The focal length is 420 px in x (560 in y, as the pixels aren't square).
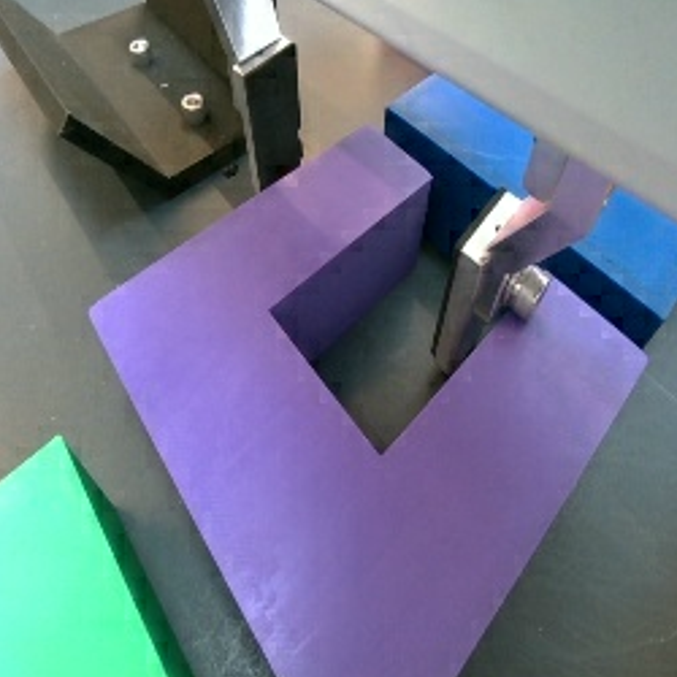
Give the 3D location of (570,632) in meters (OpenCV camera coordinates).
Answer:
(0.056, 0.053, 0.101)

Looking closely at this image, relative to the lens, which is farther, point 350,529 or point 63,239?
point 63,239

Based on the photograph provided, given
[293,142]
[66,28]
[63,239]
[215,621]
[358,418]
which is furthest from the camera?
[66,28]

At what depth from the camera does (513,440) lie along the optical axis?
0.092 meters

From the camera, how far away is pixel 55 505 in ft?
0.267

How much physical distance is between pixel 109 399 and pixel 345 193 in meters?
0.086

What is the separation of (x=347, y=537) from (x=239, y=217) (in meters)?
0.075

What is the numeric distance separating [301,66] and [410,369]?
0.153 meters

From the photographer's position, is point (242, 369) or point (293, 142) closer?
point (242, 369)

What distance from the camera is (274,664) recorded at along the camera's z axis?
2.77 inches

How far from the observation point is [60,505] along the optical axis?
0.081 metres

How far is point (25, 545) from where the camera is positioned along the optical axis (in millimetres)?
77

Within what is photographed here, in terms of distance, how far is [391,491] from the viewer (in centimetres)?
8.5

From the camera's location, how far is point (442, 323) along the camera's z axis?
13.8 cm

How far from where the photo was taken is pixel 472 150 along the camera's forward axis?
0.141 m

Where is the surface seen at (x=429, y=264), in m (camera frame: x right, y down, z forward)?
(0.034, -0.021, 0.158)

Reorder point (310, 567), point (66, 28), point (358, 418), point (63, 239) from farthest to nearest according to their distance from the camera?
point (66, 28), point (63, 239), point (358, 418), point (310, 567)

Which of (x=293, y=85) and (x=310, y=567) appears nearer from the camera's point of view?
(x=310, y=567)

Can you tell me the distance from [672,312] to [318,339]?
0.128m

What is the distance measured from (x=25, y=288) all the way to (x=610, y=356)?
18.2 centimetres

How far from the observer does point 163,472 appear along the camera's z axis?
4.59 inches

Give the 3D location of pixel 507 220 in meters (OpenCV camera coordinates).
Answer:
(0.045, -0.023, 0.112)

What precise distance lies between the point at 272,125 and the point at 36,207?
9.7 centimetres
